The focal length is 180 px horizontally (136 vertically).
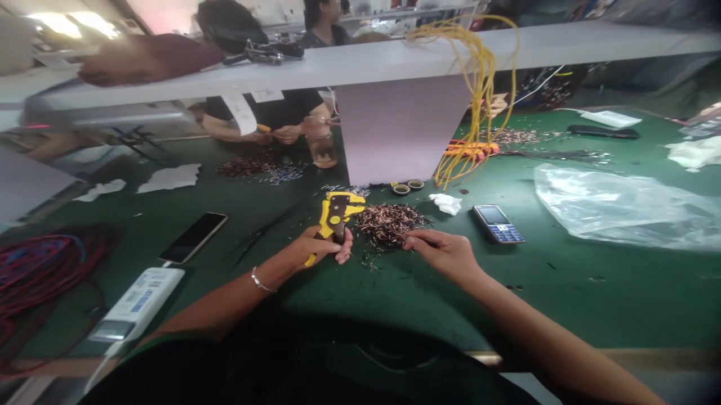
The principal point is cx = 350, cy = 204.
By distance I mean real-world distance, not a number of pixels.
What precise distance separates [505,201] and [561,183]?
156mm

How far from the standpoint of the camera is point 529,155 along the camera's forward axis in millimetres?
571

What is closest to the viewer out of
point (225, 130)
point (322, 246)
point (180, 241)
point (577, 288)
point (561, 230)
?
point (322, 246)

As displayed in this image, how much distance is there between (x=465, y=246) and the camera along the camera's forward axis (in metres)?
0.243

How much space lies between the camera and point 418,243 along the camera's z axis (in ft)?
0.914

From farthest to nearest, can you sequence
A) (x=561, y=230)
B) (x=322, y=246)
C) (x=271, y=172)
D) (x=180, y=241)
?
(x=271, y=172)
(x=180, y=241)
(x=561, y=230)
(x=322, y=246)

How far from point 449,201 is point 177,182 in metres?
0.867

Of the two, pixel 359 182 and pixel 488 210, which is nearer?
pixel 488 210

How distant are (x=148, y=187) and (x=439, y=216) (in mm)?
924

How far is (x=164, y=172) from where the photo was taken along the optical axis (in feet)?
2.187

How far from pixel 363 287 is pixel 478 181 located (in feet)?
1.601

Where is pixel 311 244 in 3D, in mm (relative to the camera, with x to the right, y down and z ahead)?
(-60, 83, 277)

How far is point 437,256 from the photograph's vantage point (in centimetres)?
24.8

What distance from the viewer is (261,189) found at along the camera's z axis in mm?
559

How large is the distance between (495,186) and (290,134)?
27.54 inches

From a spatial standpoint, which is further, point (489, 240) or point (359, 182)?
point (359, 182)

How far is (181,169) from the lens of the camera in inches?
26.68

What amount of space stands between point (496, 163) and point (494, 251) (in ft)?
1.269

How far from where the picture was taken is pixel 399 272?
13.89 inches

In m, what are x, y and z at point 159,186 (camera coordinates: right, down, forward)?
(-0.643, -0.082, 0.603)

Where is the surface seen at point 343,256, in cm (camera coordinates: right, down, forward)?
(-1.2, 11.9, 30.8)

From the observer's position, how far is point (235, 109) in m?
0.221

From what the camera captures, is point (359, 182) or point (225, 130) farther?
point (225, 130)
